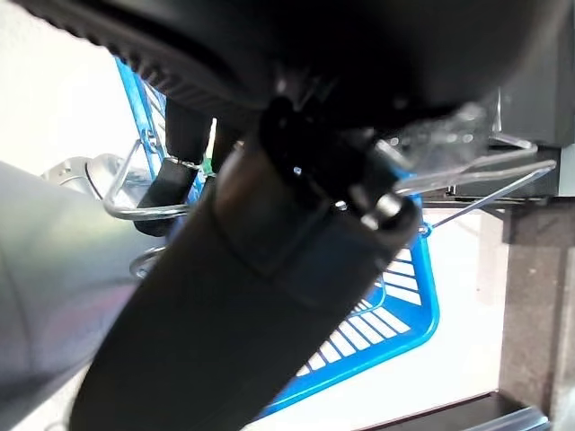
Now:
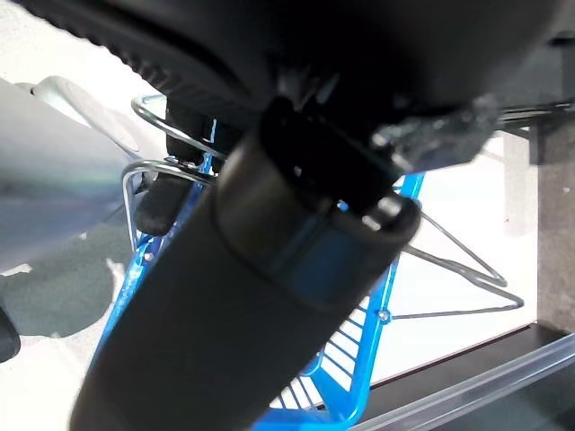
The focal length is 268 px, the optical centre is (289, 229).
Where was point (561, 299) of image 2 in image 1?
[521, 372]
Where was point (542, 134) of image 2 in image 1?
[514, 217]
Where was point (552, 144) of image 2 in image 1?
[523, 227]
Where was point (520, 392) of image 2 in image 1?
out of view
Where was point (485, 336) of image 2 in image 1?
[449, 399]
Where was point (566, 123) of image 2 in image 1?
[537, 212]
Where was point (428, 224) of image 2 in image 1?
hidden
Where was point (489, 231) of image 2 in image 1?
[461, 298]
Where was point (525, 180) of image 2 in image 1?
[496, 256]
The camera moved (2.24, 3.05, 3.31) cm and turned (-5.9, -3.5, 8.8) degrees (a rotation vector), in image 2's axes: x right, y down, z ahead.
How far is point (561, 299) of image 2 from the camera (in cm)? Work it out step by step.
Match in image 1: (521, 372)
Lens distortion: too large to triangulate
Estimated depth ≈ 67.2 cm
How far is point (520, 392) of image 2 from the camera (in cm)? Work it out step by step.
Match in image 1: out of view, so can't triangulate
Estimated depth ≈ 56.4 cm
